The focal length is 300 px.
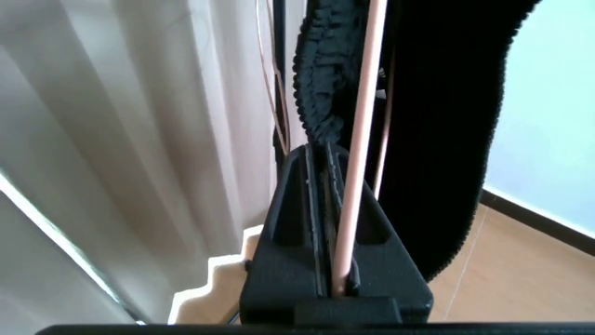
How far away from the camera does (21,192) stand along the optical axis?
0.556 metres

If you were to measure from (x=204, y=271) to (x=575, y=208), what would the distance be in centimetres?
162.0

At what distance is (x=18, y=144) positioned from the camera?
1.722 ft

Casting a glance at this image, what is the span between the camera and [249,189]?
121.6 centimetres

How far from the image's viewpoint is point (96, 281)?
0.771 metres

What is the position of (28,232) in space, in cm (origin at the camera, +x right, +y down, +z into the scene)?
(-53.2, 12.8, 59.5)

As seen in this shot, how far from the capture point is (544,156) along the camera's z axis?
50.85 inches

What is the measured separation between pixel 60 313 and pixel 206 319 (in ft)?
1.684

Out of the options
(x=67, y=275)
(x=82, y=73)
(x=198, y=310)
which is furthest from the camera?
(x=198, y=310)

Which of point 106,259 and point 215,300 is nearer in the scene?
point 106,259

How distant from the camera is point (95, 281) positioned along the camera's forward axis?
768 millimetres

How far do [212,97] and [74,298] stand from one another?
615mm

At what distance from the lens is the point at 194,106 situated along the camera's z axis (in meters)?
0.769

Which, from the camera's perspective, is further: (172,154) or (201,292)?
(201,292)

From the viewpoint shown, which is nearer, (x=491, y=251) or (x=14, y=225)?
(x=14, y=225)

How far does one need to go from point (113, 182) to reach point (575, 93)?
1.560 m

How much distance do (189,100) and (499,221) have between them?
1.534 metres

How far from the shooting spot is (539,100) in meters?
1.201

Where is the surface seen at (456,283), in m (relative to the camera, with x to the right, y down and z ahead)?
(0.673, 0.483, 1.259)

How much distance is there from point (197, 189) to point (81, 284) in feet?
1.241

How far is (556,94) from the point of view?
3.795ft

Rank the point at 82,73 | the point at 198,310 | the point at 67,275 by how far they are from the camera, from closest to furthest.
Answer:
the point at 82,73 → the point at 67,275 → the point at 198,310

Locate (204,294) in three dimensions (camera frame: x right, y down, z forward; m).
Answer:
(-0.371, 0.510, 1.216)
